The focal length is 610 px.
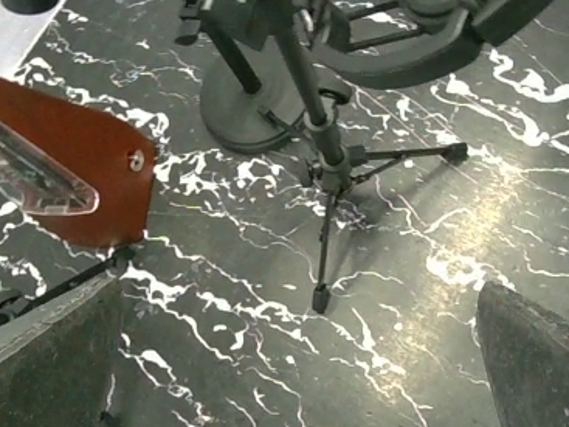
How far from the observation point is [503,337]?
0.129 m

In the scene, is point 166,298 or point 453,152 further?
point 166,298

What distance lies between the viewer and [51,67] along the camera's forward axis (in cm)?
67.1

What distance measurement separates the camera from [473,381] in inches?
17.41

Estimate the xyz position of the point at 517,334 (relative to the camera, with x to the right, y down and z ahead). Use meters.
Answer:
(0.047, 0.024, 0.120)

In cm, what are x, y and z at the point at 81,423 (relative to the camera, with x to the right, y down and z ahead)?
(-4.2, 4.3, 12.5)

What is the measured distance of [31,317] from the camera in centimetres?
11.4

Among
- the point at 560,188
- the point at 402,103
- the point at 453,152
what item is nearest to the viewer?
the point at 560,188

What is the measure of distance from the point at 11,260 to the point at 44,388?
54.6 centimetres

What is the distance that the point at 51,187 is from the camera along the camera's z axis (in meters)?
0.488

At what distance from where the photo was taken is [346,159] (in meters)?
0.429

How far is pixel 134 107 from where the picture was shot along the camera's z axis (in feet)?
2.033

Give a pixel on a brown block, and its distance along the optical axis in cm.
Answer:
[41, 156], 46.4 cm

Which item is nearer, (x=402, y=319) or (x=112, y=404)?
(x=402, y=319)

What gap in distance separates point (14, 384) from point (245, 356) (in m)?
0.416

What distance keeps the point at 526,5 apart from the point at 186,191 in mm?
463

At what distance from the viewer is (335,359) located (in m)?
0.478

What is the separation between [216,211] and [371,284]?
0.158m
